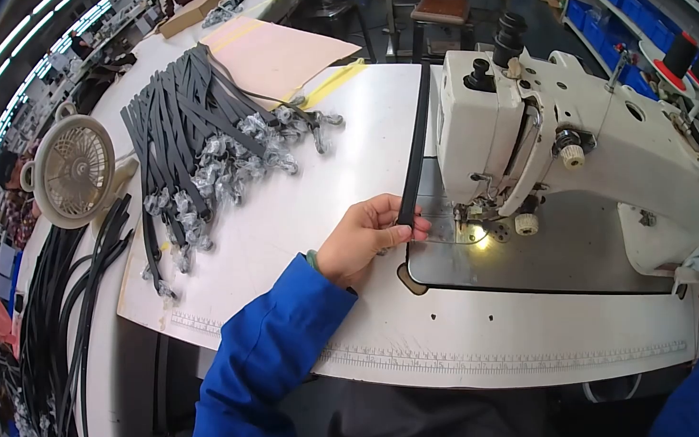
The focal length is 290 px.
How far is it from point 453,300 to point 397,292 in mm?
66

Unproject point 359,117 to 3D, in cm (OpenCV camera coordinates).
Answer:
(1.3, -16.2, 44.9)

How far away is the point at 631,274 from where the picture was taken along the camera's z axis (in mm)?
256

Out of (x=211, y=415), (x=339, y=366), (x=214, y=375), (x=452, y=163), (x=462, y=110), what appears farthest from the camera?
(x=339, y=366)

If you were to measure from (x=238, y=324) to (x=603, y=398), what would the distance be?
0.98 meters

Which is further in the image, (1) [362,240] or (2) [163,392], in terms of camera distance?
(2) [163,392]

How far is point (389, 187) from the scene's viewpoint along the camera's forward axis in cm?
38.9

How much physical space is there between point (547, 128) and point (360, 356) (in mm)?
286

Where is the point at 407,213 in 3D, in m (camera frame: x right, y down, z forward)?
(0.062, -0.006, 0.310)

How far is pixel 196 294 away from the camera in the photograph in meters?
0.37

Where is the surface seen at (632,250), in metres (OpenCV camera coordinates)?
(0.391, 0.031, 0.260)

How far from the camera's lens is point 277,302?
11.24 inches

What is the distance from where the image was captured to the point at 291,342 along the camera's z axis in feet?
0.89

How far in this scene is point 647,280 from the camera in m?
0.24

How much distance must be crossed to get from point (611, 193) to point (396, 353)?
268 mm

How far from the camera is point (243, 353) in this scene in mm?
259

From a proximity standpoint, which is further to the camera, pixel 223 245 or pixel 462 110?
pixel 223 245

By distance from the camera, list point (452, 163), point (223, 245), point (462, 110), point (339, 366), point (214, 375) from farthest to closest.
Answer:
point (223, 245)
point (339, 366)
point (214, 375)
point (452, 163)
point (462, 110)

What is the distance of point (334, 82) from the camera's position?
0.51m

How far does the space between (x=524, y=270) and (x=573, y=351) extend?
12.4cm

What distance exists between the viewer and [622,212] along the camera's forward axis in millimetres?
293

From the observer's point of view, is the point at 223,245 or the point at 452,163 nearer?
the point at 452,163

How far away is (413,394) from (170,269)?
416 millimetres
